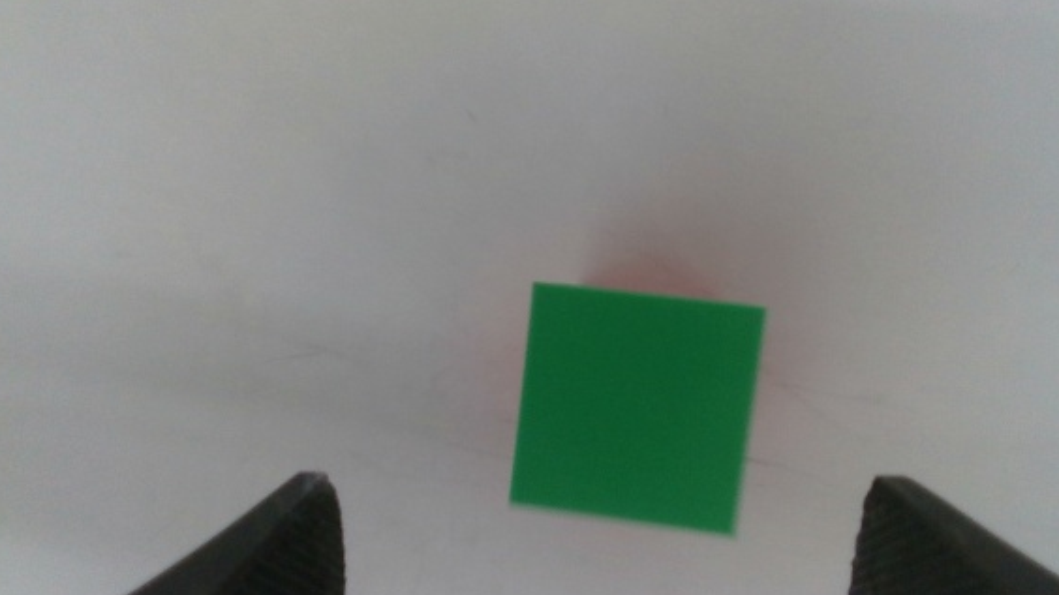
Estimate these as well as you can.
I need the width of the green cube at (639, 410). Report lengths in centimetres. Number only. -> 4.9
What is the distance between the camera and the green cube at (639, 410) in centimetres? Number only. -> 18.2
